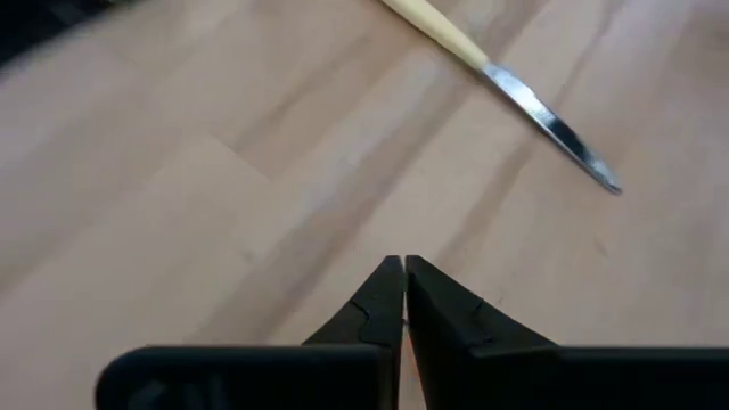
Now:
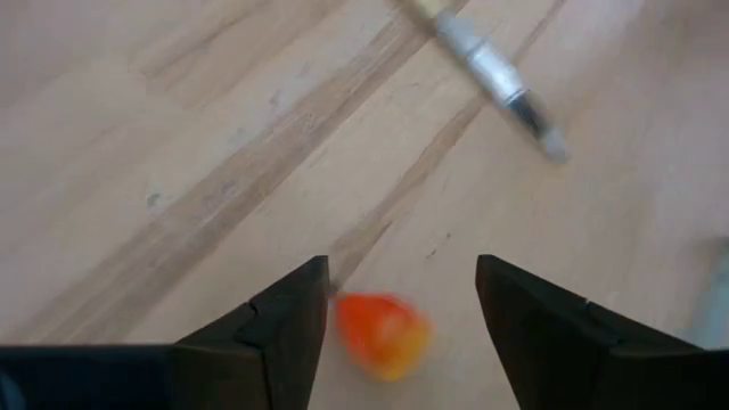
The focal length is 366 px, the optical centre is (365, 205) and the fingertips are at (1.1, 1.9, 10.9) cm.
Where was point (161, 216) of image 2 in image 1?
[256, 270]
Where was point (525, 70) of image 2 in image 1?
[569, 109]
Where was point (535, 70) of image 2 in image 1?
[581, 106]
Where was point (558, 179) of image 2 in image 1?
[617, 212]
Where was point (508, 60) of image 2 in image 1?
[553, 100]
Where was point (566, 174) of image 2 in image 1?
[625, 207]
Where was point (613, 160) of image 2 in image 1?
[672, 187]
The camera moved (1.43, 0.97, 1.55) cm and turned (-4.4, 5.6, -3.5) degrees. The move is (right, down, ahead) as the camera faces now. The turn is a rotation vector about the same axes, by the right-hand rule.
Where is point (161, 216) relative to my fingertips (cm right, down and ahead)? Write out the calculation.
In image 1: (256, 270)
Lens distortion: small
Without the rotation = (256, 270) rotated by (4.4, -5.6, 3.5) degrees = (214, 235)
Disparity in x = 214 - 161 = 53 px
Pixels from centre = 214 - 365 = -151 px
Depth = (focal length · move right - pixels from centre · move ahead) / disparity = (366 · 1.43 - (-151) · 1.55) / 53 = (523.38 - (-234.05)) / 53 = 757.43 / 53 = 14.3 cm
Right of the camera = (x - centre x) · depth / focal length = (161 - 365) · 14.3 / 366 = -8.0 cm
Down from the camera = (y - centre y) · depth / focal length = (216 - 205) · 14.3 / 366 = 0.4 cm
From the fingertips = (right, down, depth) - fingertips = (-8.0, 0.4, 14.3) - (1.1, 1.9, 10.9) = (-9.1, -1.5, 3.4) cm
Between the fingers? no
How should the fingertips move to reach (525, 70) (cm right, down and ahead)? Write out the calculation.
In image 1: (569, 109)
Lens distortion: small
Without the rotation = (569, 109) rotated by (4.4, -5.6, 3.5) degrees = (534, 95)
Disparity in y = 95 - 70 = 25 px
Pixels from centre = 95 - 205 = -110 px
Depth = (focal length · move down - pixels from centre · move ahead) / disparity = (366 · 0.97 - (-110) · 1.55) / 25 = (355.02 - (-170.5)) / 25 = 525.52 / 25 = 21.0 cm
Right of the camera = (x - centre x) · depth / focal length = (525 - 365) · 21.0 / 366 = 9.2 cm
Down from the camera = (y - centre y) · depth / focal length = (70 - 205) · 21.0 / 366 = -7.7 cm
From the fingertips = (right, down, depth) - fingertips = (9.2, -7.7, 21.0) - (1.1, 1.9, 10.9) = (8.1, -9.6, 10.1) cm
Between the fingers? no
